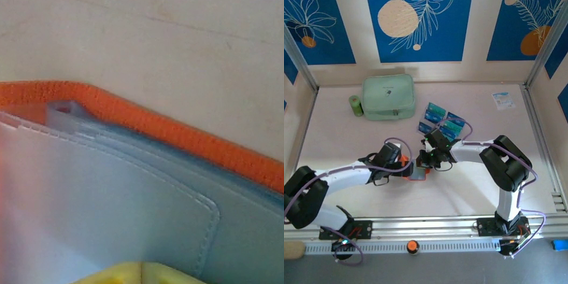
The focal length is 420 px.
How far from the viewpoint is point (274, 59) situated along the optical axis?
0.231ft

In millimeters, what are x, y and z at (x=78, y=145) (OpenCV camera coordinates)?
(-15, 1, 96)

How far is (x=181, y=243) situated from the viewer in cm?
8.6

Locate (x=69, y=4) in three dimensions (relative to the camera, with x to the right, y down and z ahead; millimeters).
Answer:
(-17, -32, 97)

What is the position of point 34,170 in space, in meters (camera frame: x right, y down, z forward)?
(-0.027, 0.007, 0.106)

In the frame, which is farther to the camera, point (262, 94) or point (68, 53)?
point (68, 53)

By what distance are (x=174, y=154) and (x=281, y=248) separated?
2.6 centimetres

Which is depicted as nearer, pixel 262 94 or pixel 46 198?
pixel 262 94

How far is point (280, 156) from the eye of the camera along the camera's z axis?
0.244ft

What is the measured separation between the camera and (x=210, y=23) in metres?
0.076

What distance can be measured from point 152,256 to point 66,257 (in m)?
0.028

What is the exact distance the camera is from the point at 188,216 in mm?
84

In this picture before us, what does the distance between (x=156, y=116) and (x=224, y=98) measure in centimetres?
1.6

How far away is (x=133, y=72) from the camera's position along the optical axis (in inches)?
3.55

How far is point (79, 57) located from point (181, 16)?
0.099 ft

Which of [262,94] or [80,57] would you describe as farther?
[80,57]

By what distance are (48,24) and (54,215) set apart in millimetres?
48

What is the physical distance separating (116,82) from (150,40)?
13 millimetres

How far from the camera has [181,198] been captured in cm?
8.4

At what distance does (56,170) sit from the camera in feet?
0.335

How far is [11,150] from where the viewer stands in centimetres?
10.9
